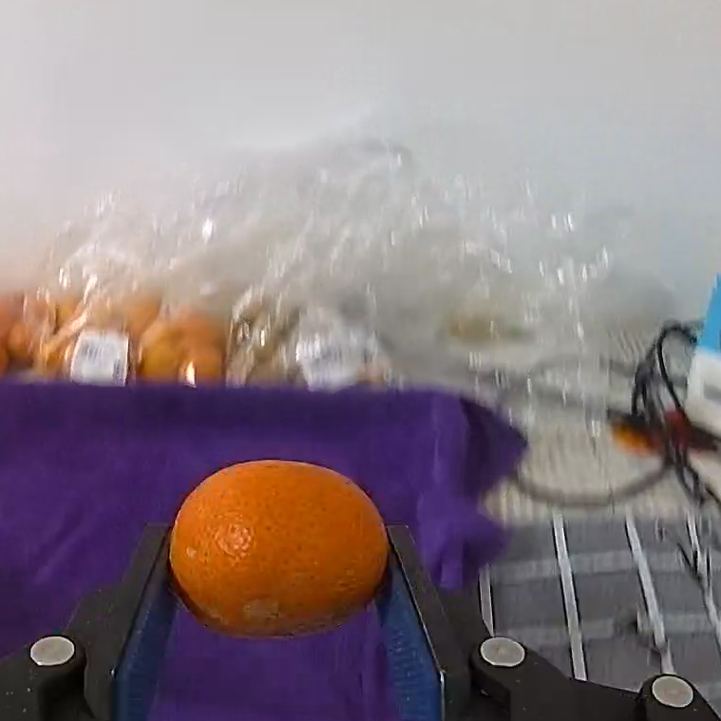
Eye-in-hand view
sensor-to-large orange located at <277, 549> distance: 96 millimetres
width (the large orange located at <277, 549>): 40 millimetres
